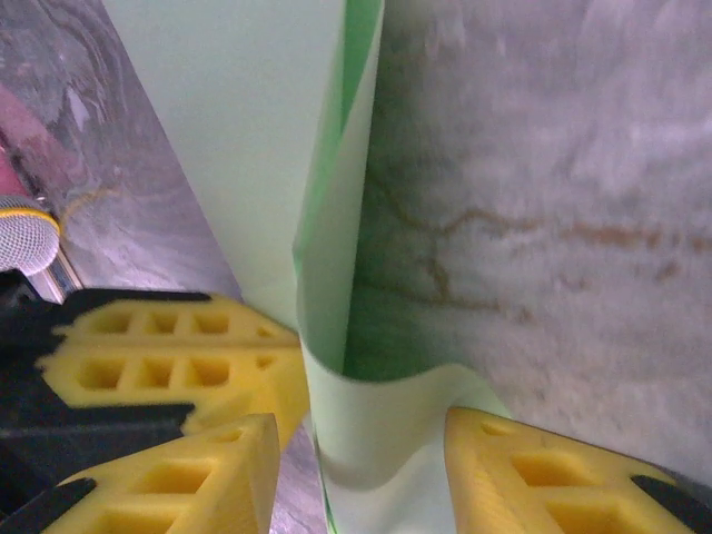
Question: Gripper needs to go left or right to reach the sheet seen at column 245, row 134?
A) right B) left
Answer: B) left

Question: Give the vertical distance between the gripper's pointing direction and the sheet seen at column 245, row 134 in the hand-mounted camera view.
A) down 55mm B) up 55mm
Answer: B) up 55mm

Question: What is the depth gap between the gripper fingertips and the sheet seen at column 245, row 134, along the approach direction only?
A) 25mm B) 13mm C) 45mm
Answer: C) 45mm

